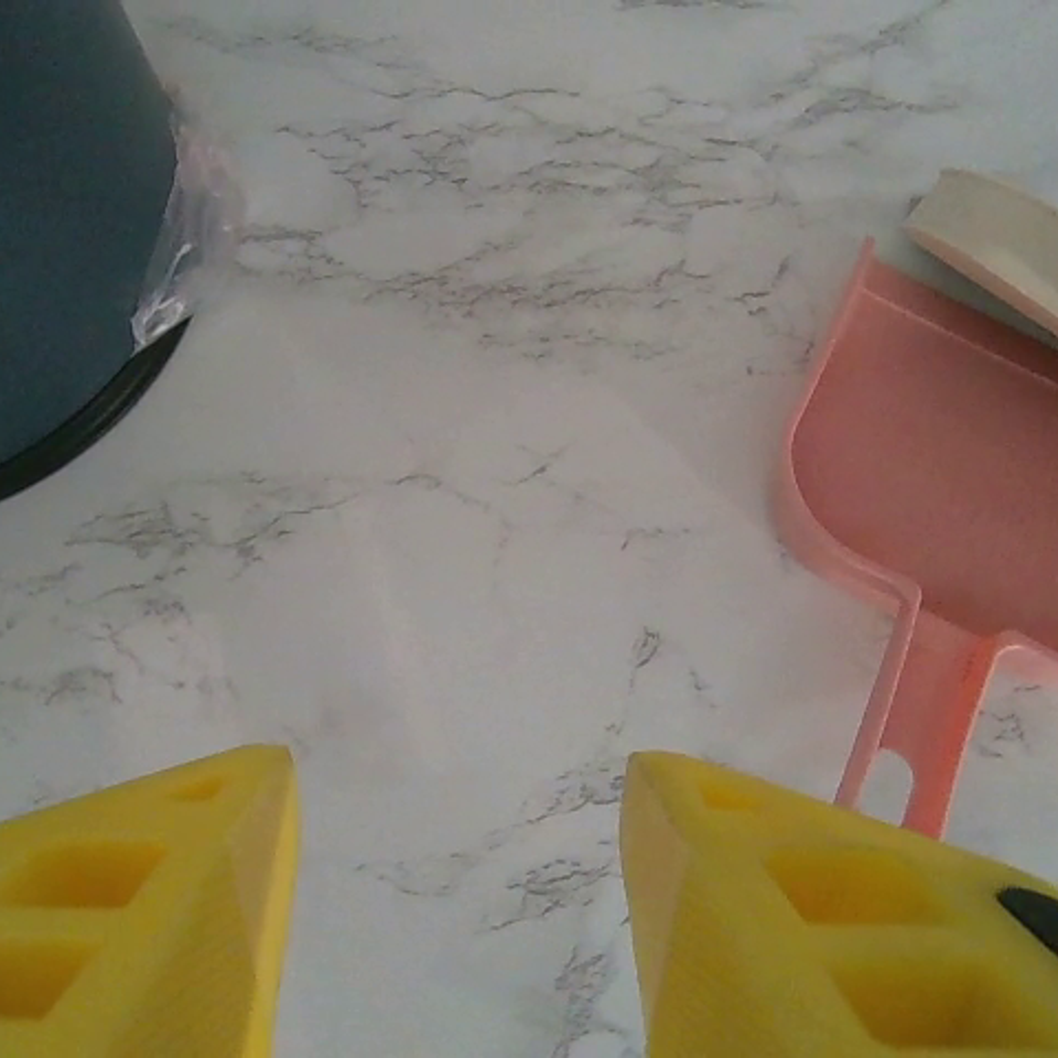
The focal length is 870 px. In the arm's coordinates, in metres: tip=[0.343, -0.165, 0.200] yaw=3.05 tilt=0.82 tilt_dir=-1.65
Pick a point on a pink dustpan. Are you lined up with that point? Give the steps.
Pink dustpan: at (988, 461)
Where the gripper would land if lowered straight down: (471, 797)
Offset right in the picture ≈ 0.179 m
Offset up in the picture ≈ 0.114 m
Picture right, in the arm's axes = (cos(yaw), sin(yaw)) = (cos(3.05), sin(3.05)) = (-0.996, 0.091)
Picture up, in the arm's axes = (-sin(yaw), cos(yaw)) = (-0.091, -0.996)
Move = offset right * picture right + offset up * picture up = 0.179 * (-0.996, 0.091) + 0.114 * (-0.091, -0.996) = (-0.189, -0.097) m
Goal = tip + move = (0.343, -0.165) + (-0.189, -0.097) = (0.154, -0.262) m
Length of the move = sqrt((-0.189)^2 + (-0.097)^2) = 0.212 m
Lined up (within 0.02 m)? 0.212 >= 0.02, so no
